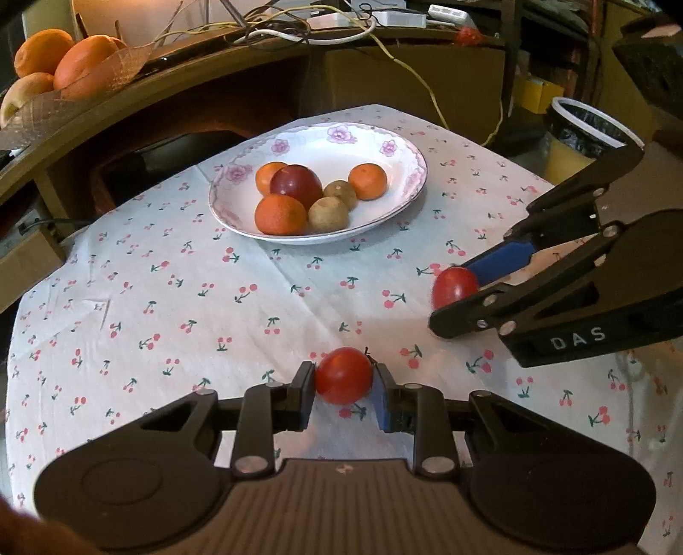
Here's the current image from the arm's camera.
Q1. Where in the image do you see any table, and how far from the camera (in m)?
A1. 171,299, 0.22 m

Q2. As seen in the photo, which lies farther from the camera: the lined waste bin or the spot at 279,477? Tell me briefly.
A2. the lined waste bin

